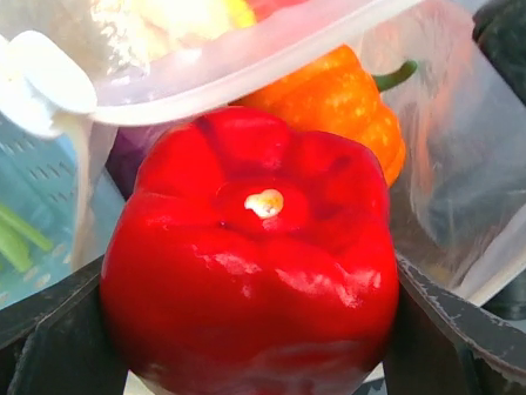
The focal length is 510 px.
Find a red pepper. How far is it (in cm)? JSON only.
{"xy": [250, 275], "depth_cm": 9.8}
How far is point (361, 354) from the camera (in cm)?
10.6
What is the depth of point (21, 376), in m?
0.075
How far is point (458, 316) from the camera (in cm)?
9.1
